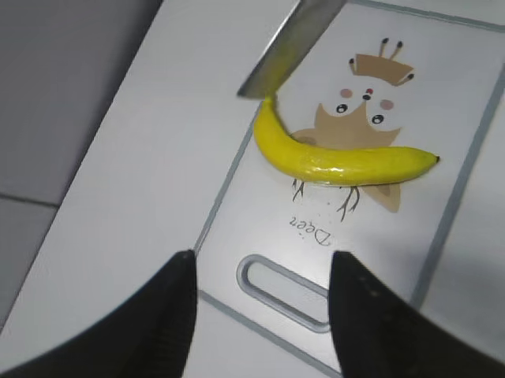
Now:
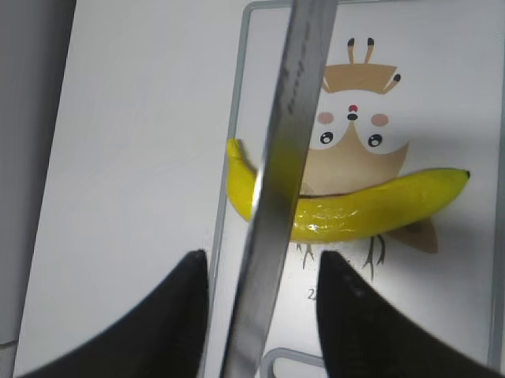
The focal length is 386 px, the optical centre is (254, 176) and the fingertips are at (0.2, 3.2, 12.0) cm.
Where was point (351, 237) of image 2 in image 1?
[336, 181]
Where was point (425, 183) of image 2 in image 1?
[401, 153]
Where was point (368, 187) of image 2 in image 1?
[360, 149]
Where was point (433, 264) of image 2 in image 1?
[392, 219]
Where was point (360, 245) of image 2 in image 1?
[341, 194]
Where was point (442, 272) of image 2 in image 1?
[396, 227]
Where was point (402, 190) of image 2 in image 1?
[383, 154]
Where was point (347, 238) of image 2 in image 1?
[333, 181]
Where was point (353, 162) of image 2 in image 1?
[355, 131]
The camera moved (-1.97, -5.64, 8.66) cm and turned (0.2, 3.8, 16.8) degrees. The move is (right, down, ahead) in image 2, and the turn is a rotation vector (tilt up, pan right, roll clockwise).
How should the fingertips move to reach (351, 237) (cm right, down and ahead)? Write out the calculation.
In image 1: (336, 181)
Lens distortion: small
Corrected for the turn = (336, 181) rotated by (-0.2, -3.8, -16.8) degrees = (308, 162)
Shift in y = 162 - 237 = -75 px
Pixels from centre = 162 - 176 = -14 px
Depth = (focal length * move down - pixels from centre * move ahead) / shift = (386 * (-5.64) - (-14) * 8.66) / (-75) = (-2177.04 - (-121.24)) / (-75) = -2055.8 / (-75) = 27.4 cm
Right of the camera = (x - centre x) * depth / focal length = (351 - 254) * 27.4 / 386 = 6.9 cm
Down from the camera = (y - centre y) * depth / focal length = (237 - 176) * 27.4 / 386 = 4.3 cm
From the fingertips = (right, down, depth) - fingertips = (6.9, 4.3, 27.4) - (0.2, 3.2, 12.0) = (6.7, 1.1, 15.4) cm
Would the fingertips close on that exact spot? no
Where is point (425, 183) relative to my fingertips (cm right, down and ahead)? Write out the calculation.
In image 1: (401, 153)
Lens distortion: small
Corrected for the turn = (401, 153) rotated by (-0.2, -3.8, -16.8) degrees = (360, 118)
Shift in x = 360 - 425 = -65 px
Pixels from centre = 360 - 254 = 106 px
Depth = (focal length * move right - pixels from centre * move ahead) / shift = (386 * (-1.97) - 106 * 8.66) / (-65) = (-760.42 - 917.96) / (-65) = -1678.38 / (-65) = 25.8 cm
Right of the camera = (x - centre x) * depth / focal length = (425 - 254) * 25.8 / 386 = 11.4 cm
Down from the camera = (y - centre y) * depth / focal length = (183 - 176) * 25.8 / 386 = 0.5 cm
From the fingertips = (right, down, depth) - fingertips = (11.4, 0.5, 25.8) - (0.2, 3.2, 12.0) = (11.2, -2.7, 13.8) cm
Would the fingertips close on that exact spot? no
